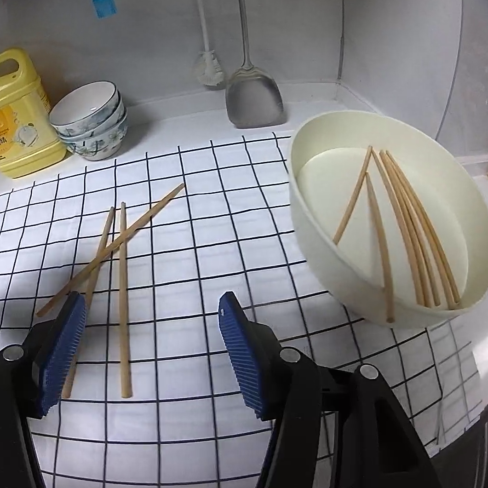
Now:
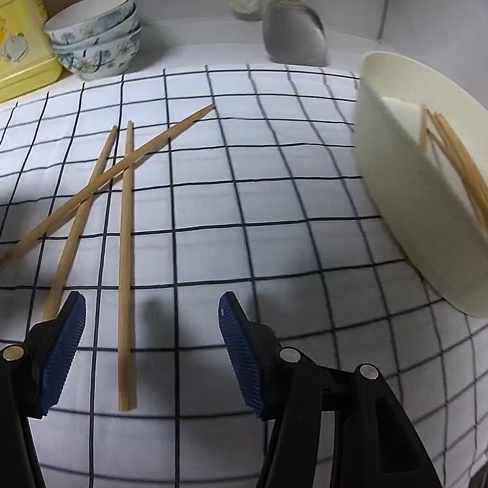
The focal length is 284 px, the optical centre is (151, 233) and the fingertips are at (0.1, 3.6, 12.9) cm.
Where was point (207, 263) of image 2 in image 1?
[175, 306]
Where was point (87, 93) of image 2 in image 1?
[89, 176]
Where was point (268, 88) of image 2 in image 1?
[228, 162]
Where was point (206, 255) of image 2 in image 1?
[174, 302]
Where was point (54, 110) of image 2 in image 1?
[65, 191]
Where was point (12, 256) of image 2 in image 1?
[48, 307]
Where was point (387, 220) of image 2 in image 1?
[311, 262]
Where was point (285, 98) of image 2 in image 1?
[241, 168]
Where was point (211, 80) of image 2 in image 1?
[182, 160]
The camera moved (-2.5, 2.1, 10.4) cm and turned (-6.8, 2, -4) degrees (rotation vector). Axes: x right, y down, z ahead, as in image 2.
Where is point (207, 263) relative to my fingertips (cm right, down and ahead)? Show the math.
Same point in image 1: (175, 306)
Lens distortion: small
Corrected for the turn = (175, 306) rotated by (6.8, -2, 4) degrees = (161, 272)
Shift in x = 161 - 207 = -46 px
Pixels from centre = 161 - 151 = 10 px
Depth = (focal length * move right - pixels from centre * move ahead) / shift = (284 * (-2.5) - 10 * 10.4) / (-46) = (-710 - 104) / (-46) = -814 / (-46) = 17.7 cm
Right of the camera = (x - centre x) * depth / focal length = (207 - 151) * 17.7 / 284 = 3.5 cm
Down from the camera = (y - centre y) * depth / focal length = (263 - 233) * 17.7 / 284 = 1.9 cm
Offset = (right, down, depth) - fingertips = (3.5, 1.9, 17.7) - (0.1, 3.6, 12.9) = (3.4, -1.7, 4.8) cm
If I closed now, would that point be between the fingertips? no
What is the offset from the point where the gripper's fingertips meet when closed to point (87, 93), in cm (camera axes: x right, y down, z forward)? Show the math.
Same point in image 1: (89, 176)
Lens distortion: too large to triangulate
Depth by eye: about 28.9 cm
Right of the camera: about -7.3 cm
Down from the camera: about -16.0 cm
Offset = (right, down, depth) - fingertips = (-7.3, -16.0, 28.9) - (0.1, 3.6, 12.9) = (-7.4, -19.6, 16.0) cm
If I closed now, would that point be between the fingertips? no
